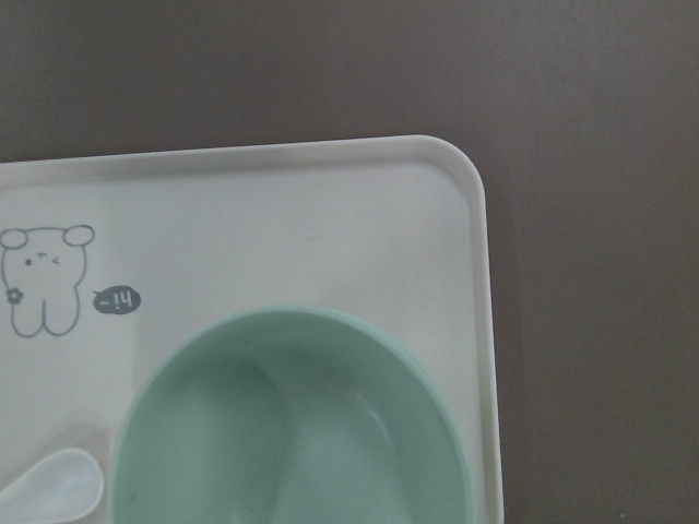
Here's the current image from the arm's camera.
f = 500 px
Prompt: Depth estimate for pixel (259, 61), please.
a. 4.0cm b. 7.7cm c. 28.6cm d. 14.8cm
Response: c

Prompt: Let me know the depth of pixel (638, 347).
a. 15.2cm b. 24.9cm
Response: b

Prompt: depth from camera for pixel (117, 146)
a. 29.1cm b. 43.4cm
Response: a

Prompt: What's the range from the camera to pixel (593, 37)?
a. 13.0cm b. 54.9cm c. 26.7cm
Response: c

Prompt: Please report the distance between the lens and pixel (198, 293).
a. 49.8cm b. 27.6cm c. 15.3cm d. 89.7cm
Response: b

